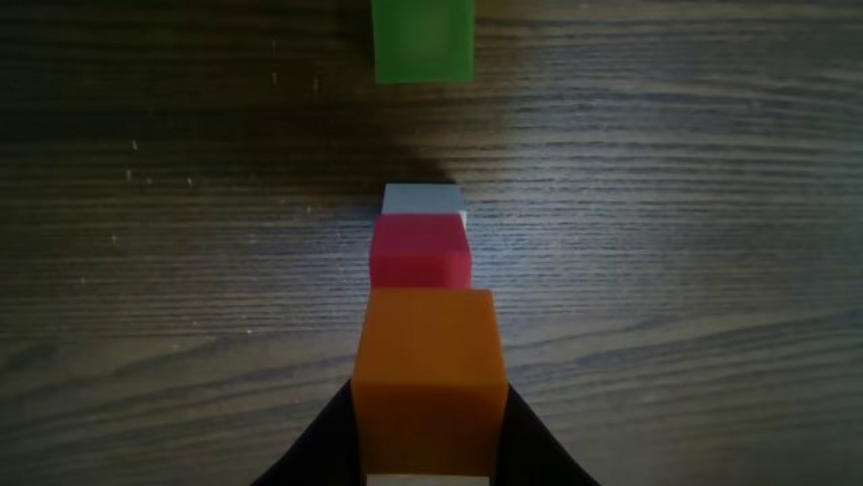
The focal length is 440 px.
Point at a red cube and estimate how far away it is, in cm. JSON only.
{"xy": [421, 253], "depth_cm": 10.7}
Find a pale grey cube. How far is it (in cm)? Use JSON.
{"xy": [425, 201], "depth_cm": 13.8}
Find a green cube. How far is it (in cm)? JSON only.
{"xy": [425, 39], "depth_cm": 11.0}
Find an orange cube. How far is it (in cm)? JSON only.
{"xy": [429, 365], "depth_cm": 7.6}
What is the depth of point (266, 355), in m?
0.183
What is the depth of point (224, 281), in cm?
16.7
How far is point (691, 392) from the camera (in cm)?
20.0
